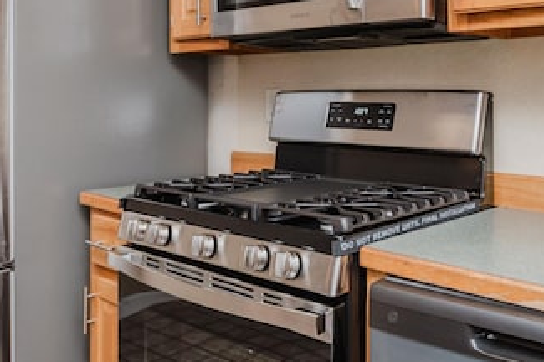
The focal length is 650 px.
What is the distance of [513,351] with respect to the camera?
3.51 ft

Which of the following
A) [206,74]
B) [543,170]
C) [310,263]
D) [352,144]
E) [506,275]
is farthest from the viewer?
[206,74]

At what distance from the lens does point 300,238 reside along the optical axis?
4.49 ft

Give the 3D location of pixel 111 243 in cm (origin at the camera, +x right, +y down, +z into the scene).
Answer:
(-49, 19, 205)

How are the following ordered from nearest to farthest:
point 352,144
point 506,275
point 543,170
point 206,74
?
point 506,275, point 543,170, point 352,144, point 206,74

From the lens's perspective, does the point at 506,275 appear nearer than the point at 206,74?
Yes

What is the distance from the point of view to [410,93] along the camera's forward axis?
1880mm

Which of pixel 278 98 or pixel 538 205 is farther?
pixel 278 98

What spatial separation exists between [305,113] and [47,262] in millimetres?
945

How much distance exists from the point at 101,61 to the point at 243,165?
0.64 m

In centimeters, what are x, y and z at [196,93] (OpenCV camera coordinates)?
(-28, -34, 249)

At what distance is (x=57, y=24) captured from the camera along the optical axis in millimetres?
2053

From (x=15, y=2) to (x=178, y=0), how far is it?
519 mm

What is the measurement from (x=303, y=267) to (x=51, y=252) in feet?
3.52

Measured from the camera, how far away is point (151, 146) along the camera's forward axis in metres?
2.35

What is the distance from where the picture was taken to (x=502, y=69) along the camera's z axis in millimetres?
1741

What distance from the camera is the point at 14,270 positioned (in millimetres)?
2037

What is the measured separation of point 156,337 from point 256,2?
99 cm

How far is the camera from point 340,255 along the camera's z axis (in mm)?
1309

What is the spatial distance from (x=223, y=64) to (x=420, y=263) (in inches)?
59.4

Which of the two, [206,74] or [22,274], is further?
[206,74]

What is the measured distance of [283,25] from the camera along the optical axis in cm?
182

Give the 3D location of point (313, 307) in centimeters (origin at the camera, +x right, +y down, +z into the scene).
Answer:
(9, 26, 135)
